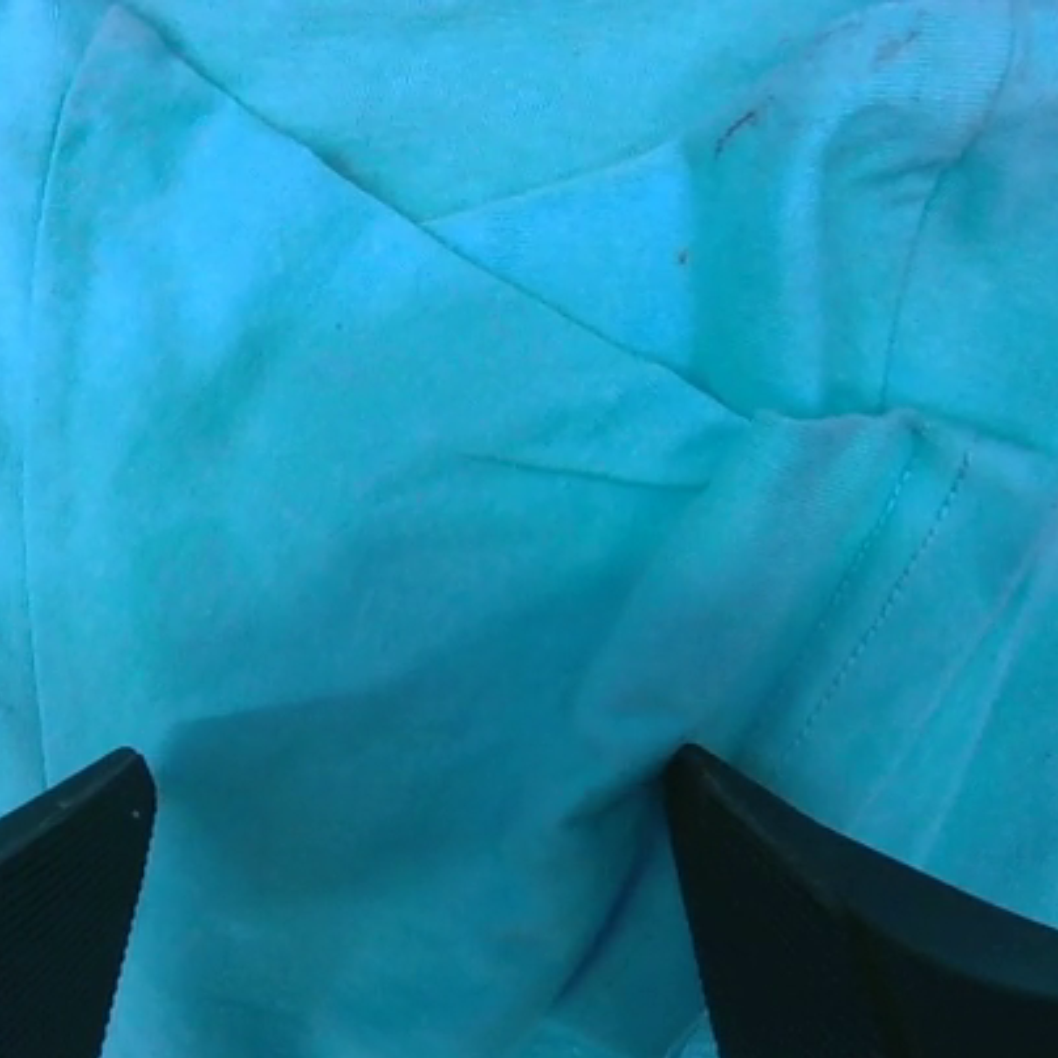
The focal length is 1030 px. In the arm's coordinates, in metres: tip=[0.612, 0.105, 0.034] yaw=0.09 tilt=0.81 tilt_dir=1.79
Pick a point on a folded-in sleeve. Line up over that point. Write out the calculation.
Folded-in sleeve: pixel (831, 603)
Spot straight below the gripper: (403, 768)
Gap right in the image: about 0.059 m
Gap up in the image: about 0.024 m
Image right, in the arm's axes = (cos(yaw), sin(yaw)) = (cos(0.09), sin(0.09)) = (0.996, 0.090)
Image up, in the arm's axes = (-sin(yaw), cos(yaw)) = (-0.090, 0.996)
Move = gap right * image right + gap up * image up = 0.059 * (0.996, 0.090) + 0.024 * (-0.090, 0.996) = (0.057, 0.029) m
Target = tip + move = (0.612, 0.105) + (0.057, 0.029) = (0.669, 0.134) m
Distance to move = sqrt(0.057^2 + 0.029^2) = 0.064 m
Lined up before moving (within 0.02 m)? 0.064 >= 0.02, so no
